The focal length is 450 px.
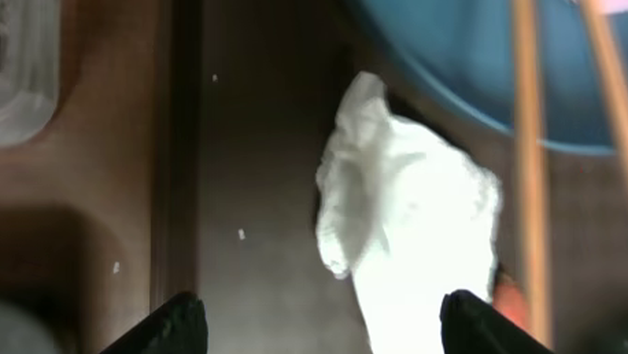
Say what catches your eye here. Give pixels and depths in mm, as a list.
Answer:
- crumpled white paper scrap (417,236): 160 mm

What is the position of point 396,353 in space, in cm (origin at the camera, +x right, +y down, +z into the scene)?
(3.0, 6.3, 16.2)

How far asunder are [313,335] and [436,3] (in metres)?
0.147

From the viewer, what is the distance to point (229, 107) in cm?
16.9

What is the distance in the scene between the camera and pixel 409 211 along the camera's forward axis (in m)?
0.159

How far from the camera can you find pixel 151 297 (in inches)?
6.42

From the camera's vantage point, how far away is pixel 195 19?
0.166 meters

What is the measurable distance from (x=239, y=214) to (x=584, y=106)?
147 millimetres

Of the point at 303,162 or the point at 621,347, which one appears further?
the point at 621,347

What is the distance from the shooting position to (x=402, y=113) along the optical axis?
18.6cm

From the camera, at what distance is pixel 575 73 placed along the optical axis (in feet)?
0.638

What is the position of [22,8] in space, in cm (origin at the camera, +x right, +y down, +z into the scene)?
(-7.5, -4.3, 11.3)

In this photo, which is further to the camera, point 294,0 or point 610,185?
point 610,185

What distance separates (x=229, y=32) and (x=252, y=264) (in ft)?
0.292

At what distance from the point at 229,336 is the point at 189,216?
48mm

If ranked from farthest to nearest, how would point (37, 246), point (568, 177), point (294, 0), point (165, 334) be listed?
1. point (568, 177)
2. point (294, 0)
3. point (37, 246)
4. point (165, 334)

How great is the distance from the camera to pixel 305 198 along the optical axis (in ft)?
0.578

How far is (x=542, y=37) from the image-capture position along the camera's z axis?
198 millimetres
